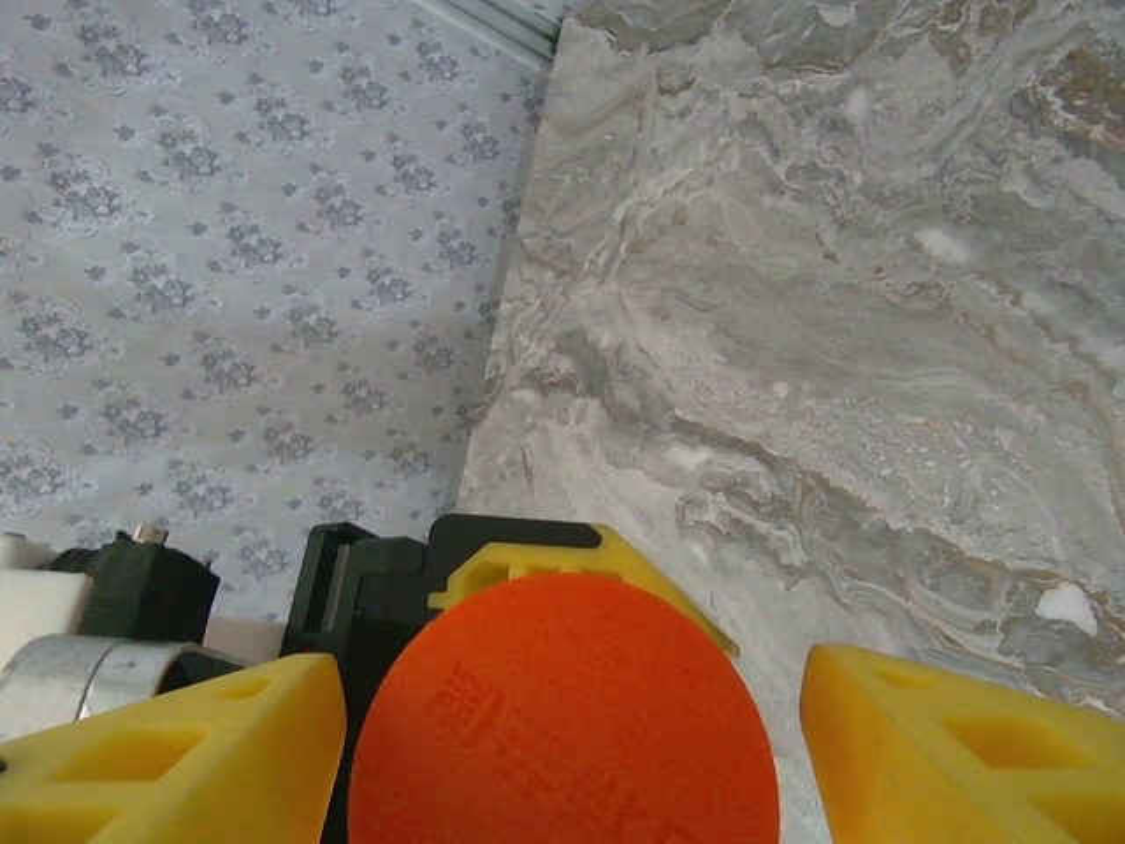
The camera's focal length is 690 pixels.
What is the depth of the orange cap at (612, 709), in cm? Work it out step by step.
Real size ~ 4.5 cm
Endpoints: (371, 709), (756, 709)
Apparent size = 756 - 371 = 385 px
Distance from the camera = focal length * real size / apparent size = 690 * 4.5 / 385 = 8.1 cm
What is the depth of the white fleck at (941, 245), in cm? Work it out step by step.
Real size ~ 3.3 cm
Endpoints: (917, 230), (970, 263)
Apparent size = sqrt((970 - 917)**2 + (263 - 230)**2) = 62 px
Distance from the camera = focal length * real size / apparent size = 690 * 3.3 / 62 = 36.7 cm
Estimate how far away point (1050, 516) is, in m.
0.29
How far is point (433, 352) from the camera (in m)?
0.74
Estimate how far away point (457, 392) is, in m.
0.76
